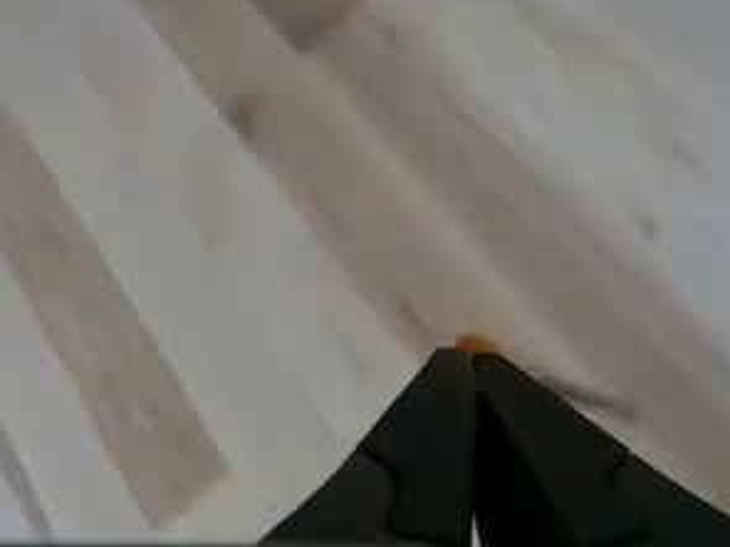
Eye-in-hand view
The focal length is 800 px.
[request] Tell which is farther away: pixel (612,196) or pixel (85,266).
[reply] pixel (85,266)
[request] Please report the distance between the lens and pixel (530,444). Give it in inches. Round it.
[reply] 3
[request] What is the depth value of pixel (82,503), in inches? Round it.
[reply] 14
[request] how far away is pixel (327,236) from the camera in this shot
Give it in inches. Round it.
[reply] 13
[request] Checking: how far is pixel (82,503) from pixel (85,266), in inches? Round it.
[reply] 4
